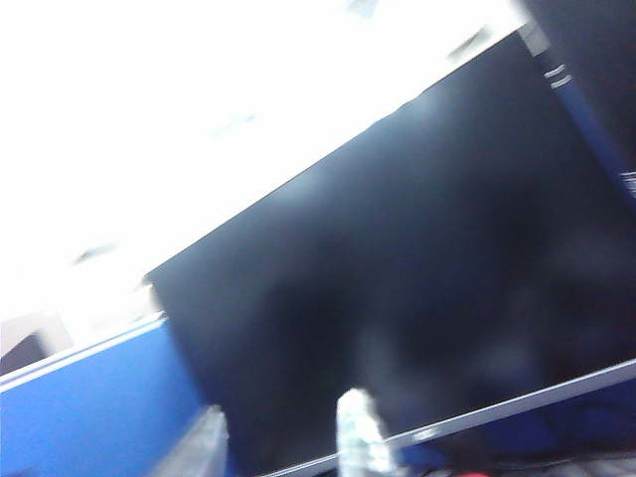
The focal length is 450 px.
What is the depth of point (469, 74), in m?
0.482
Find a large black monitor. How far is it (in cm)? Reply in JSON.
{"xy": [442, 268], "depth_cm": 51.8}
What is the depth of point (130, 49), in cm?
171.5
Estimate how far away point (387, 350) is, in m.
0.560
